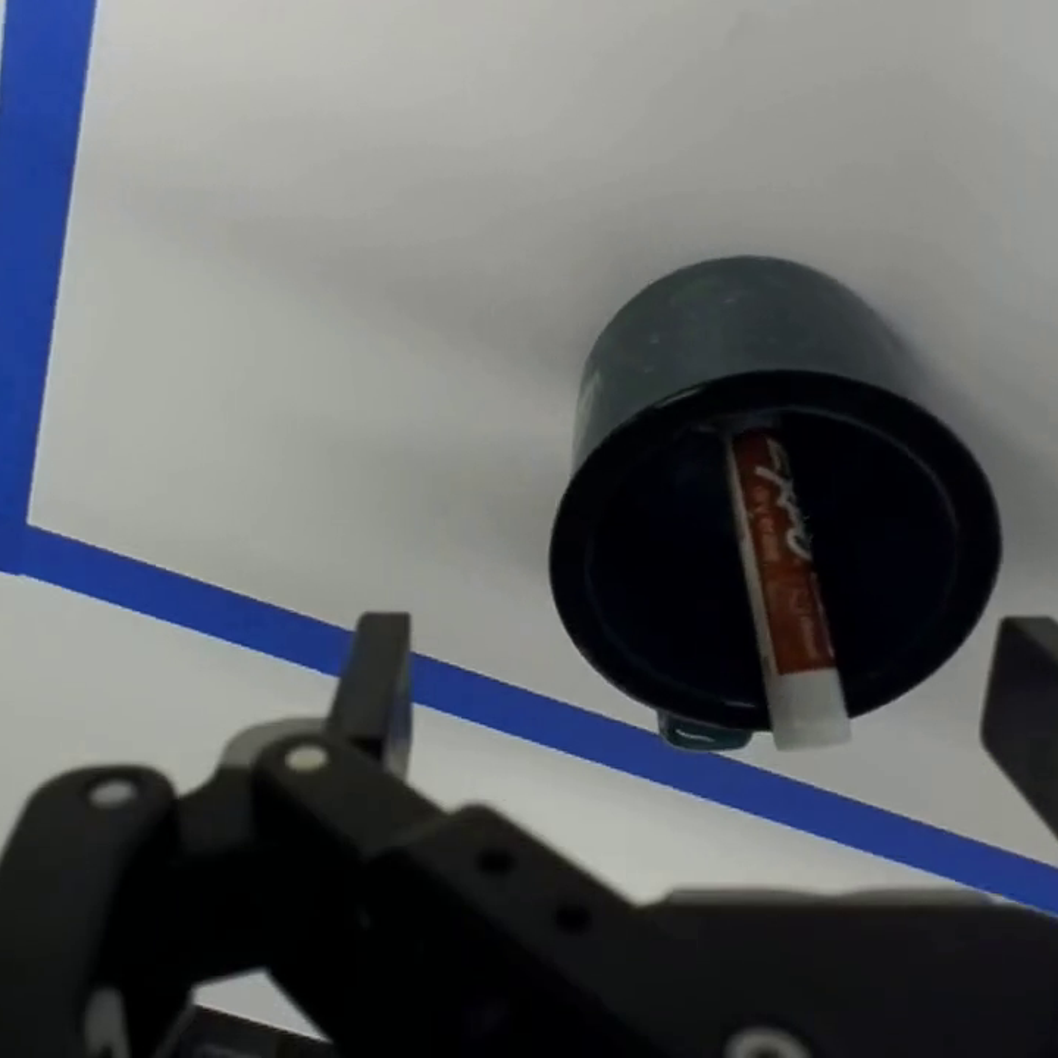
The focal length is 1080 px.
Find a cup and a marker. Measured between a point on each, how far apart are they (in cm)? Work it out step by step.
Cup: pixel (750, 324), depth ≈ 25.8 cm
Marker: pixel (785, 588), depth ≈ 26.6 cm
Difference in the image plane ≈ 6.5 cm
Depth difference = 26.6 - 25.8 = 0.8 cm
Distance = sqrt(difference in the image plane^2 + depth difference^2) = sqrt(6.5^2 + 0.8^2) = 6.5 cm
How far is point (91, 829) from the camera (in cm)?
10.1
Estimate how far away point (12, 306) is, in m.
0.338
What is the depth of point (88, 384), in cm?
35.1
